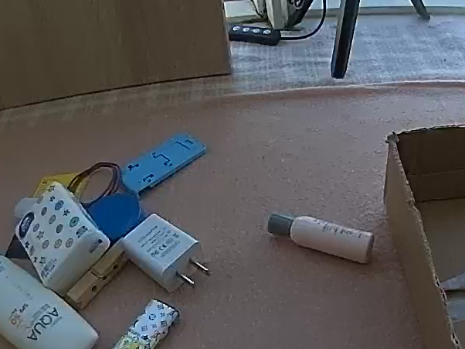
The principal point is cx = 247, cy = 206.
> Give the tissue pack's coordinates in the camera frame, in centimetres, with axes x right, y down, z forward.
[-13.9, 0.7, 31.6]
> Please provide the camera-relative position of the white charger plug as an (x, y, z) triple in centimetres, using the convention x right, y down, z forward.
[-6.1, 1.7, 31.1]
